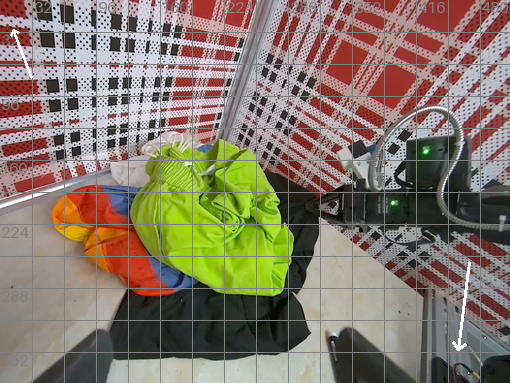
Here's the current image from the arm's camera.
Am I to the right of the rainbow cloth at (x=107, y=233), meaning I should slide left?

Yes

